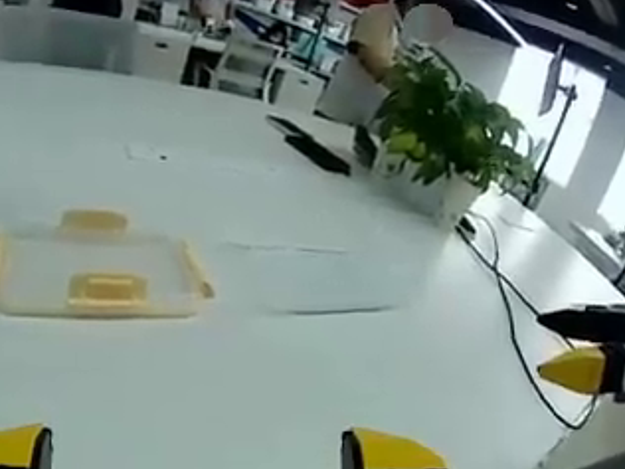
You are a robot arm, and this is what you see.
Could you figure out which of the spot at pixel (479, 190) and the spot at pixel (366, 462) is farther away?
spot at pixel (479, 190)
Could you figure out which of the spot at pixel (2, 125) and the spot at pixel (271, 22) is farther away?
spot at pixel (271, 22)
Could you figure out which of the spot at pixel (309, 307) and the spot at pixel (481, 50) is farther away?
spot at pixel (481, 50)
